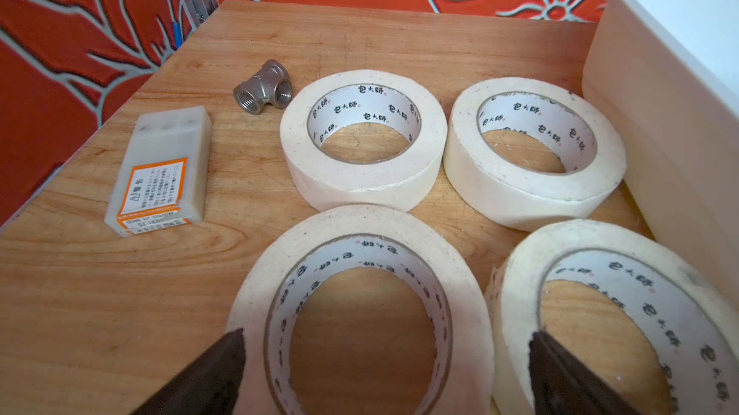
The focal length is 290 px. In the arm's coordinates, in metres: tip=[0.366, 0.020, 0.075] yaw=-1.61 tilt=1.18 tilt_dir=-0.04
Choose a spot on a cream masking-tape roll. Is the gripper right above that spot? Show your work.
Cream masking-tape roll: at (353, 236)
Going straight down, the gripper lands at: (380, 377)
Error right in the image ≈ -0.015 m
Error up in the image ≈ 0.054 m
Image right, in the arm's axes = (cos(yaw), sin(yaw)) = (cos(-1.61), sin(-1.61)) = (-0.039, -0.999)
Image up, in the arm's axes = (-sin(yaw), cos(yaw)) = (0.999, -0.039)
Move = error right × image right + error up × image up = -0.015 × (-0.039, -0.999) + 0.054 × (0.999, -0.039) = (0.055, 0.013) m
Target = tip + move = (0.366, 0.020) + (0.055, 0.013) = (0.421, 0.033) m
Distance to move = √(0.055² + 0.013²) = 0.057 m
Lined up (within 0.02 m)? 0.057 ≥ 0.02, so no
